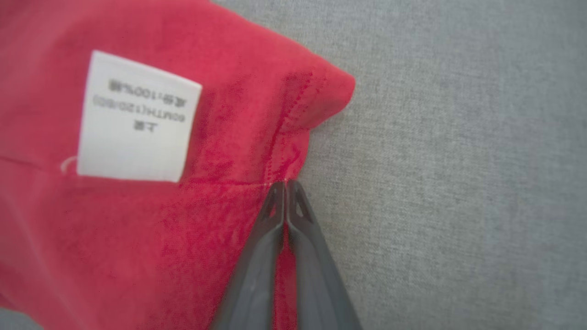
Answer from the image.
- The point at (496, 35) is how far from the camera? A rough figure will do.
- 12 cm.
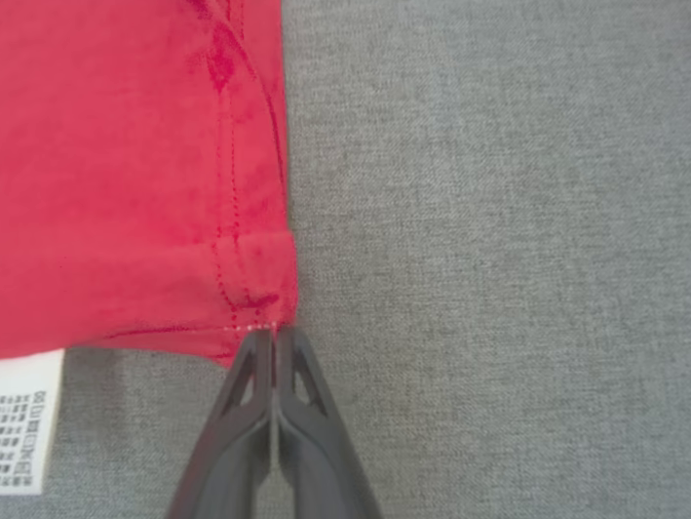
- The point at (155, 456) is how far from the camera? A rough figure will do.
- 12 cm.
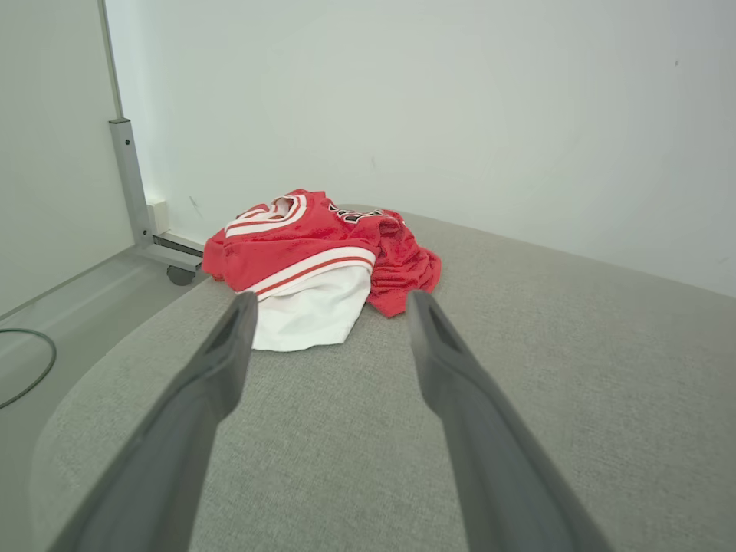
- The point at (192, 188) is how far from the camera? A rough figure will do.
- 90 cm.
